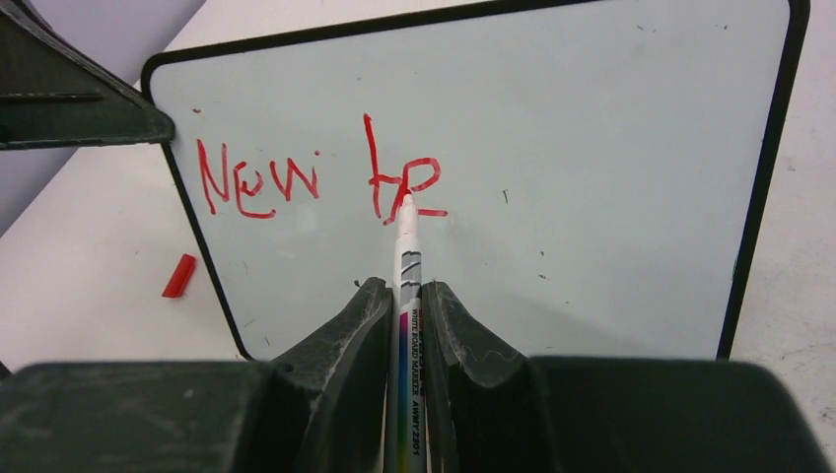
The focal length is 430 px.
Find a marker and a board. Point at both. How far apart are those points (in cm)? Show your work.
Marker: at (404, 452), depth ≈ 9.9 cm
Board: at (573, 122), depth ≈ 18.8 cm
Offset in the image plane ≈ 12.4 cm
Depth offset = 18.8 - 9.9 = 8.9 cm
Distance = sqrt(offset in the image plane^2 + depth offset^2) = sqrt(12.4^2 + 8.9^2) = 15.3 cm
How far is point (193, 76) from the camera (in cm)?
22.1
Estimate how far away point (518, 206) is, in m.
0.21
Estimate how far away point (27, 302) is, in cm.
43.2
